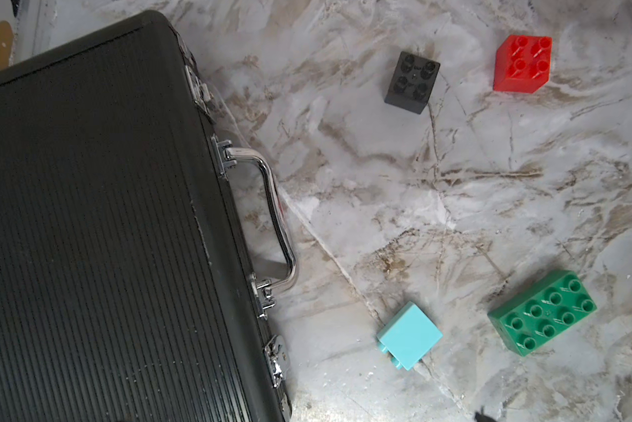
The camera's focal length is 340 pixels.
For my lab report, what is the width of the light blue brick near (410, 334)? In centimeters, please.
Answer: 3.9 cm
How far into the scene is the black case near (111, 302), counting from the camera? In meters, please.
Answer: 0.226 m
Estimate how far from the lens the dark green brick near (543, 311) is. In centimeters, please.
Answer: 24.9 cm
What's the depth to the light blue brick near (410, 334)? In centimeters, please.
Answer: 25.9 cm
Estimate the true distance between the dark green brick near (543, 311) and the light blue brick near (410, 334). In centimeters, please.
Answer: 9.8 cm
